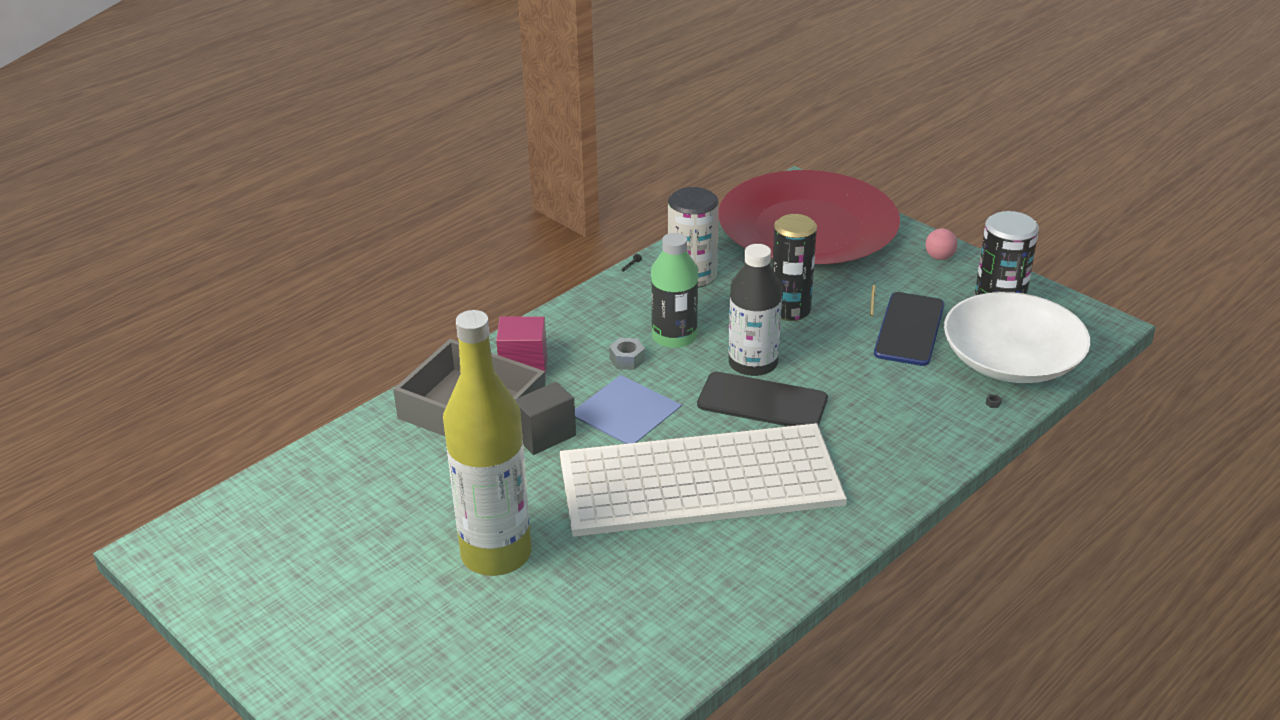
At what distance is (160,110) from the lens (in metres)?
3.959

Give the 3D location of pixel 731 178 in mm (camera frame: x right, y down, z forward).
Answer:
(232, -460, 3615)

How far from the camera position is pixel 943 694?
2.289 meters

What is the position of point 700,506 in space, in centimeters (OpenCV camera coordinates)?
(6.6, 15.9, 154.7)

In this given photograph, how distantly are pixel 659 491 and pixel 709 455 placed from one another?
8.2 cm

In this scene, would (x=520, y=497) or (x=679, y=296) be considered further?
(x=679, y=296)

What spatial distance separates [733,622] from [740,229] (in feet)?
2.377

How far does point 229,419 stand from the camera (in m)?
2.872

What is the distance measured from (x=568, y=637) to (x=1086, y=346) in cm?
74.5

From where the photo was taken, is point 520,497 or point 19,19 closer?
point 520,497

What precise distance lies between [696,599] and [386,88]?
2890 millimetres

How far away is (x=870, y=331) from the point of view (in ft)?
5.982

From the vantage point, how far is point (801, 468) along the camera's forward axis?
5.215ft

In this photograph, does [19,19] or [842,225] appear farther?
[19,19]

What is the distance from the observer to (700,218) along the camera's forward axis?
1.838 metres

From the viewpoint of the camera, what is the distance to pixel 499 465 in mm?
1401

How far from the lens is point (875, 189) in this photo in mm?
2064
